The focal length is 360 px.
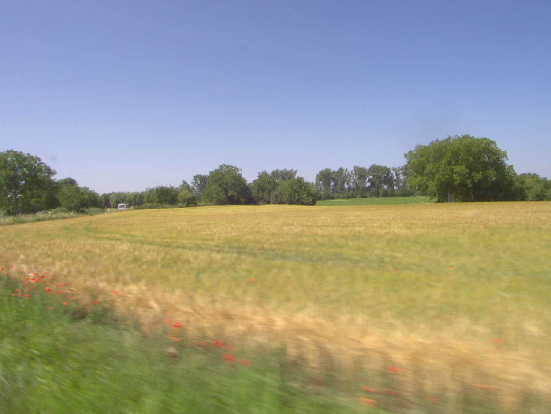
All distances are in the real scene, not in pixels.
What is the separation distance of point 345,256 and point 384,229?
7322 mm

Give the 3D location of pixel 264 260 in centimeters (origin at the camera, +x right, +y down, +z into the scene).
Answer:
(-30, 149, 1035)

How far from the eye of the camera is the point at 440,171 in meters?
78.6

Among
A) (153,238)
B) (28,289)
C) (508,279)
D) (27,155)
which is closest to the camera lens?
(28,289)

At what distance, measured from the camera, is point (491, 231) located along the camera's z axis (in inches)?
599

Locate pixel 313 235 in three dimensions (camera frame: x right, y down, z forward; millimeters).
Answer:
(1715, 1235, 16198)

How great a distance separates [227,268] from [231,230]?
10.6 meters

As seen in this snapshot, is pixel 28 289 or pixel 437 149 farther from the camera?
pixel 437 149

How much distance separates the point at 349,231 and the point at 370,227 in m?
3.13

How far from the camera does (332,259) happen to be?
10.3 m

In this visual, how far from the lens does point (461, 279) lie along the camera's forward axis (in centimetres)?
742

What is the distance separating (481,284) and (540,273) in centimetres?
170

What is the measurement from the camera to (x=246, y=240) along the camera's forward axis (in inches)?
603

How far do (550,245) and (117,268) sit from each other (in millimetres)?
12954

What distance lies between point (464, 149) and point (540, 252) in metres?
76.8

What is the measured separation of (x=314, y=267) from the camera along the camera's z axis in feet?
30.0

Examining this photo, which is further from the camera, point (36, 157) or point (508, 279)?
point (36, 157)

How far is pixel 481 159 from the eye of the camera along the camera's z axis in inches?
3150

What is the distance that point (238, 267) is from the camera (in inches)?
352

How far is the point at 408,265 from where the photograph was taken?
9036 mm

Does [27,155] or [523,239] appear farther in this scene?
[27,155]

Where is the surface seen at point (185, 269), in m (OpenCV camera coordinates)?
(-2.23, 1.50, 8.91)

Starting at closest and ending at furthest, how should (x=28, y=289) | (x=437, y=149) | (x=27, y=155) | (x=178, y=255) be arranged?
(x=28, y=289) < (x=178, y=255) < (x=27, y=155) < (x=437, y=149)
